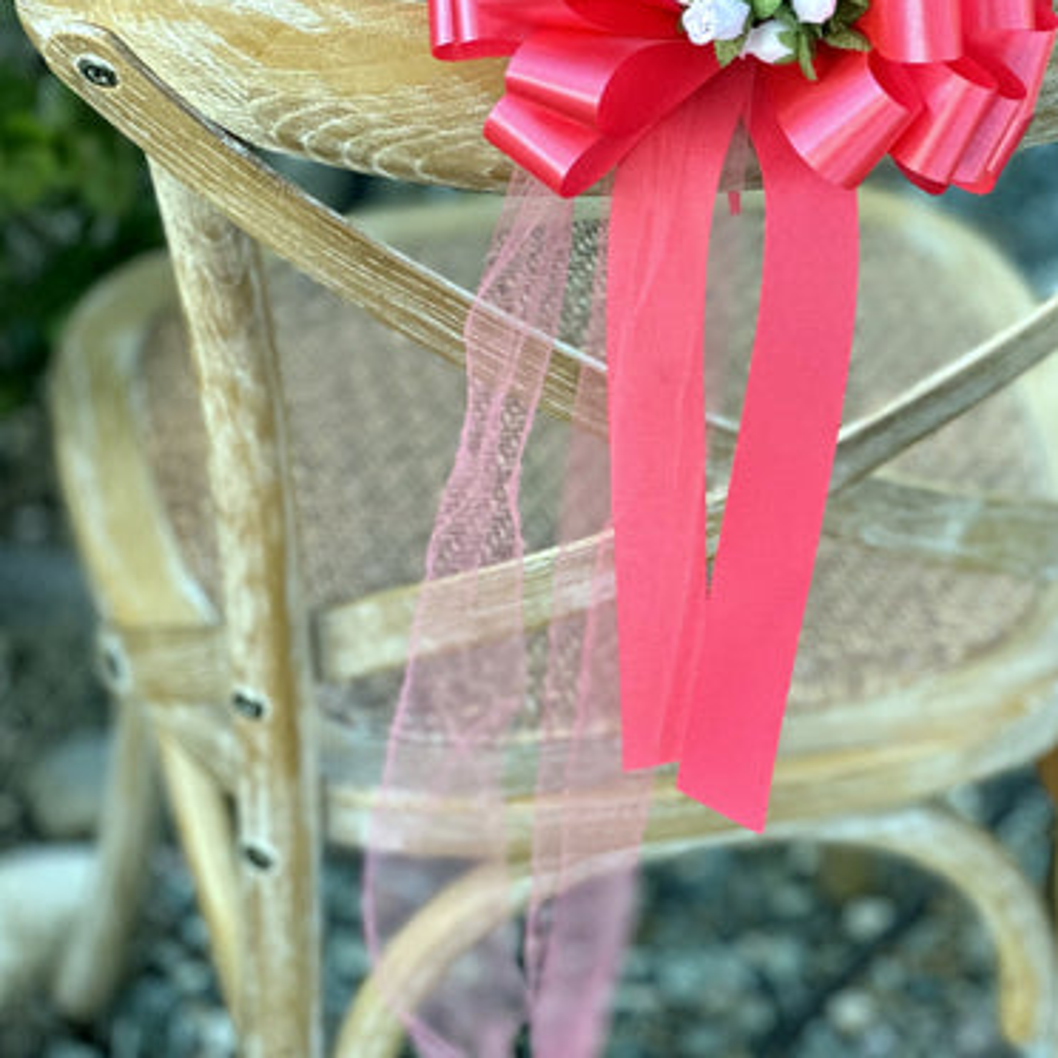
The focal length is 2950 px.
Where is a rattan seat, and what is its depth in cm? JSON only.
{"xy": [416, 428], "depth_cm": 128.7}
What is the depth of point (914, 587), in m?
1.23
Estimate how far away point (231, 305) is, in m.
1.00
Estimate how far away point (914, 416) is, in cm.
104.9
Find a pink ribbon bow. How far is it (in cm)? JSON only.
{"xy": [675, 137], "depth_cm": 92.2}
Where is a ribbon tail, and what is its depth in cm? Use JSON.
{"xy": [775, 482], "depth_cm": 97.1}
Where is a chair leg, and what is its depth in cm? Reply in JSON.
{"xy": [112, 874], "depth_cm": 150.8}
